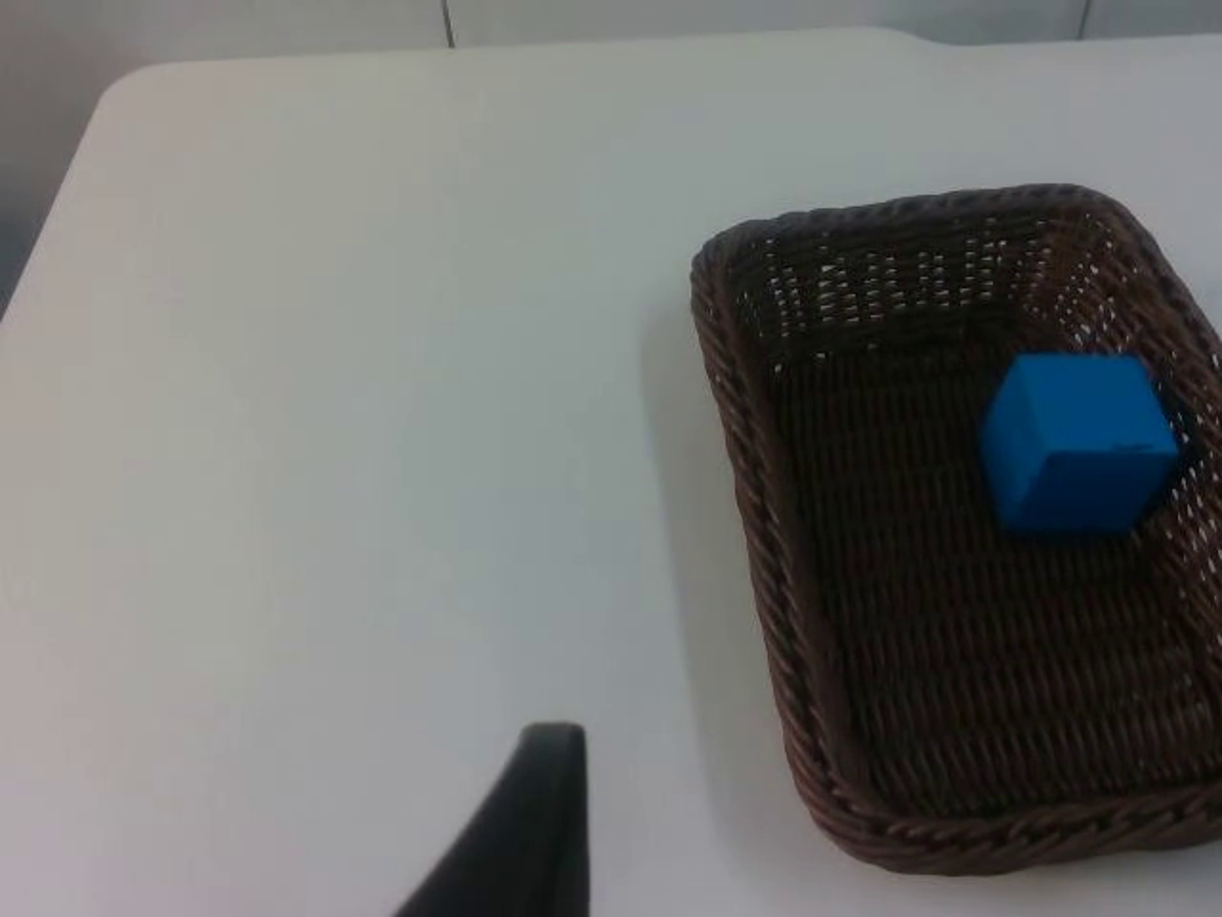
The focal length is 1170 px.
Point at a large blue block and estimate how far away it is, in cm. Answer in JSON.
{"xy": [1074, 440], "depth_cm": 42.8}
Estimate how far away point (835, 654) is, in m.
0.433
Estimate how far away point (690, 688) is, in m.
0.437
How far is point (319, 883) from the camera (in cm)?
39.5
